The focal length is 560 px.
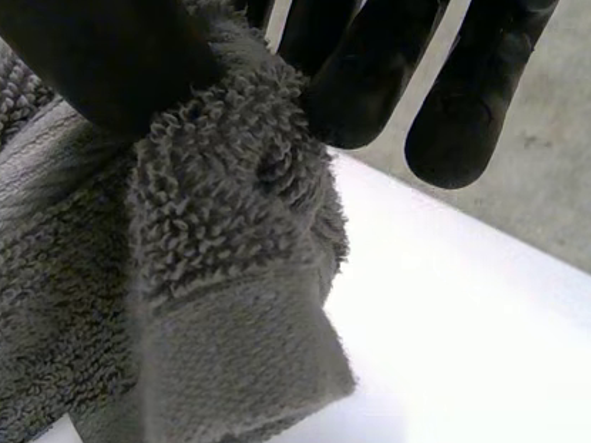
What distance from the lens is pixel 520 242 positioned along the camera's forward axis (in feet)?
2.140

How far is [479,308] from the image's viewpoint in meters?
0.524

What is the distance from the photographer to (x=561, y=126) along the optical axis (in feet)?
1.991

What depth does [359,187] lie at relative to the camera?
633mm

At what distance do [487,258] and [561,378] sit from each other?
0.493ft

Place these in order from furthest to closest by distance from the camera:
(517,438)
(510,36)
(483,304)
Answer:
1. (483,304)
2. (517,438)
3. (510,36)

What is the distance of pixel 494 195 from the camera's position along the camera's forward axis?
2.141 feet

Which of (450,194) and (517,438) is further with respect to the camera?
(450,194)

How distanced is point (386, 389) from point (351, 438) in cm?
5.5

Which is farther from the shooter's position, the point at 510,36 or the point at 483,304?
the point at 483,304

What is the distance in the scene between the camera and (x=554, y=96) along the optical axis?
600 mm

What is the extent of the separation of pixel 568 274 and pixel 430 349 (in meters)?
0.258

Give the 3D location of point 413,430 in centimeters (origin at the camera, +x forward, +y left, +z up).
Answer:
(39.1, -7.9, -14.1)

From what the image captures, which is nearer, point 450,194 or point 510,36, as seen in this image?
point 510,36

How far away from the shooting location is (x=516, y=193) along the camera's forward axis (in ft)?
2.112

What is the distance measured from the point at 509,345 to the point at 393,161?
0.870 ft

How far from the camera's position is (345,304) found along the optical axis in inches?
18.46

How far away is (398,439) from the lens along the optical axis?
1.248 feet

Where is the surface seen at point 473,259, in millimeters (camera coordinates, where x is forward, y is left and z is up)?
(587, -182, -39)

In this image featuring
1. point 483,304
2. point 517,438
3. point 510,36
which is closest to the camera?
point 510,36

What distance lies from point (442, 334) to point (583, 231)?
0.262 meters

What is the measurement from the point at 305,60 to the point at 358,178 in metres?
0.514

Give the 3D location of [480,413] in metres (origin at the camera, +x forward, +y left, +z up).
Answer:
(0.422, -0.134, -0.139)
